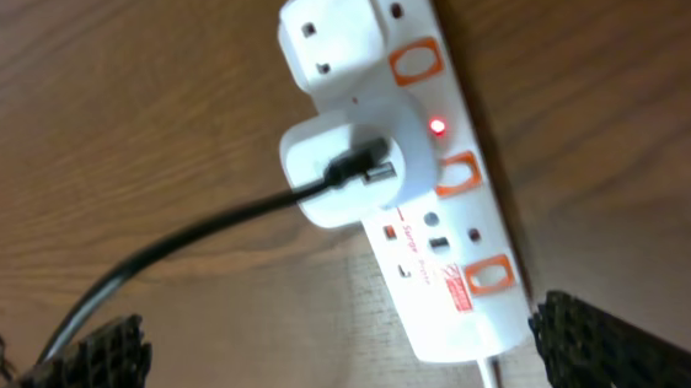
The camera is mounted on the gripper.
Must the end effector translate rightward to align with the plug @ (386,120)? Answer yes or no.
yes

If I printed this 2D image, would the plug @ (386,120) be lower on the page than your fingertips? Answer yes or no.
no

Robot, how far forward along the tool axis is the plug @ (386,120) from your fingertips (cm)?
8.3 cm

